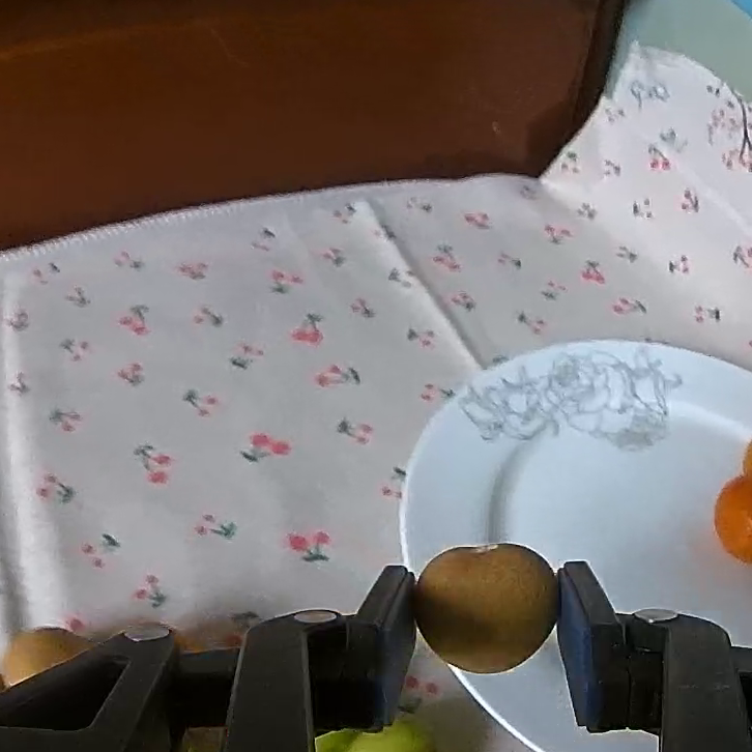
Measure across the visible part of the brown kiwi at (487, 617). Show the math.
Real span ≈ 2.5 cm
Edge pixels: (481, 546), (492, 673)
Apparent span = √((492 − 481)² + (673 − 546)²) = 127 px
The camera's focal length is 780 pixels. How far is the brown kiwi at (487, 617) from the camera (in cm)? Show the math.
Distance = focal length × real span ÷ apparent span = 780 × 2.5 ÷ 127 = 15.4 cm
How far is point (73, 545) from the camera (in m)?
0.235
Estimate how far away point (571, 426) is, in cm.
31.2
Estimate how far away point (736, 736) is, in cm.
7.2
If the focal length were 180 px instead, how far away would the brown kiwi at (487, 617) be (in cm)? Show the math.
Distance = focal length × real span ÷ apparent span = 180 × 2.5 ÷ 127 = 3.5 cm
